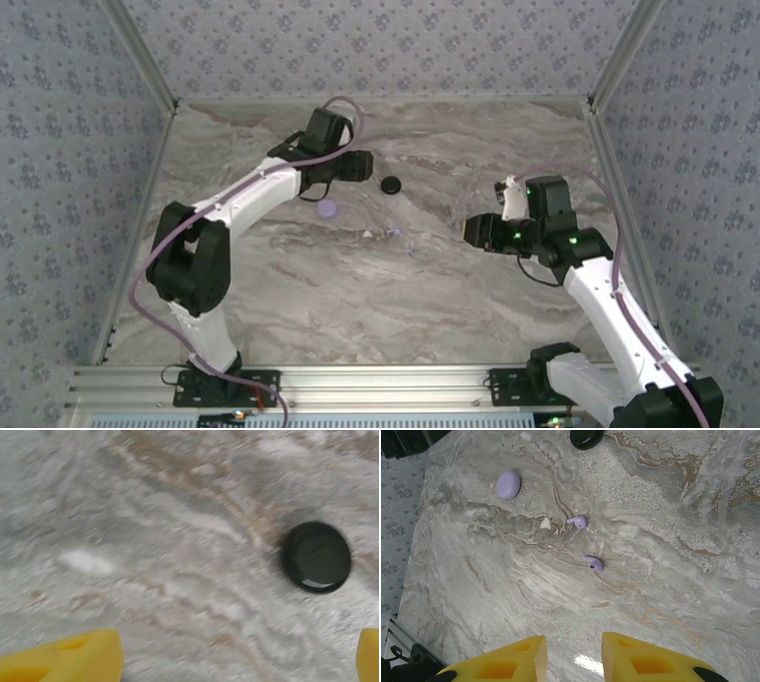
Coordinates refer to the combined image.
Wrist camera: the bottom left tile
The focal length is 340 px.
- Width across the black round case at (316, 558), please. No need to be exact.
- 5 centimeters
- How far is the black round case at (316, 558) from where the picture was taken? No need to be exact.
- 22 centimeters
